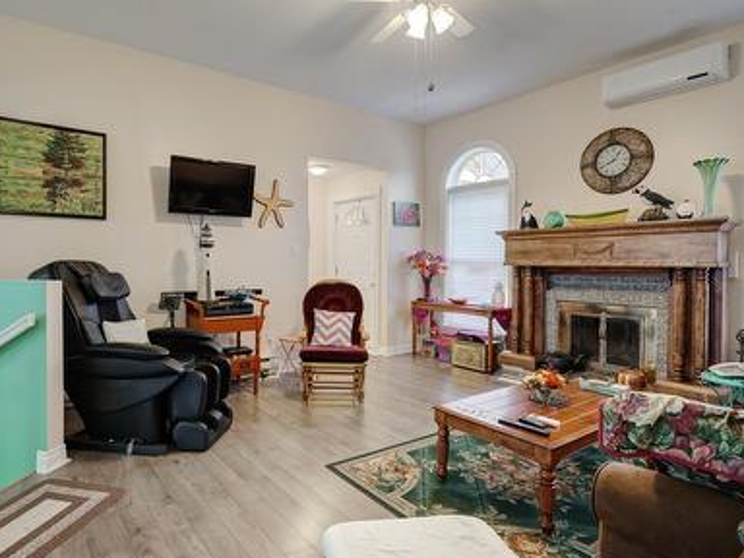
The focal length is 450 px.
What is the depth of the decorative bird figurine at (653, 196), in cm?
390.0
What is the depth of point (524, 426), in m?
2.25
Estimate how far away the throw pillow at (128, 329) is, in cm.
329.9
